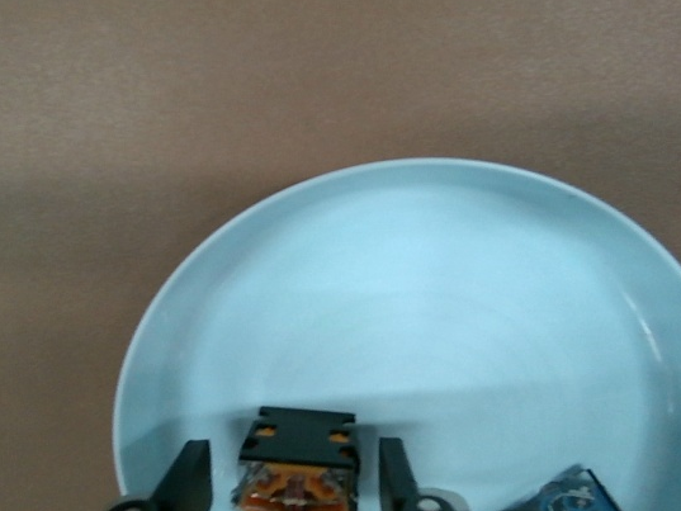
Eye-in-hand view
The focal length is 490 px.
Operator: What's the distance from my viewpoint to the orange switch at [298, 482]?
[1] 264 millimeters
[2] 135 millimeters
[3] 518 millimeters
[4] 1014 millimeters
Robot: 2
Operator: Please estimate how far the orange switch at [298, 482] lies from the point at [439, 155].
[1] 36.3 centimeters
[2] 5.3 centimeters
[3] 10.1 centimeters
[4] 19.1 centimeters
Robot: 3
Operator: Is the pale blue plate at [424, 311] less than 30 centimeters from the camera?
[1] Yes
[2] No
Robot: 1
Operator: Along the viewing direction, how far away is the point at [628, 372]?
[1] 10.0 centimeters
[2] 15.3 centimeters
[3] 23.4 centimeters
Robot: 2
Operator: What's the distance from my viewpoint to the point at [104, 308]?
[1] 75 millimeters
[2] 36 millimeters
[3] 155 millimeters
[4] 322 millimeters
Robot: 3
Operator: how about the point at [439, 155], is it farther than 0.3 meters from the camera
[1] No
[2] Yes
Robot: 1
